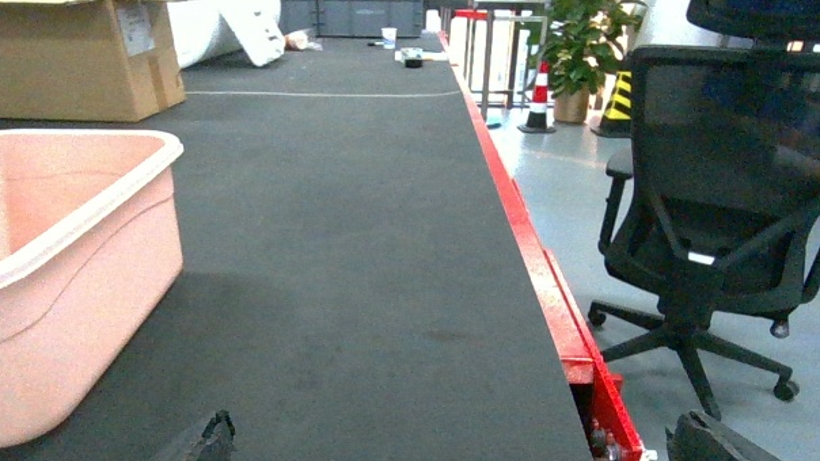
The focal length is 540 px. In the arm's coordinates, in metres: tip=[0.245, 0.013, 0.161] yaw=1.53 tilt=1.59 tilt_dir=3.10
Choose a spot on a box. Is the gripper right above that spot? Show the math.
Box: pixel (50, 266)
Going straight down, the gripper lands: below the image
Error right in the image ≈ -0.238 m
Error up in the image ≈ 0.236 m
Image right, in the arm's axes = (cos(yaw), sin(yaw)) = (cos(1.53), sin(1.53)) = (0.041, 0.999)
Image up, in the arm's axes = (-sin(yaw), cos(yaw)) = (-0.999, 0.041)
Move = error right * image right + error up * image up = -0.238 * (0.041, 0.999) + 0.236 * (-0.999, 0.041) = (-0.246, -0.228) m
New position = tip + move = (0.245, 0.013) + (-0.246, -0.228) = (-0.001, -0.215) m
Distance to move = sqrt((-0.246)^2 + (-0.228)^2) = 0.335 m
Lined up (within 0.02 m)? 0.335 >= 0.02, so no
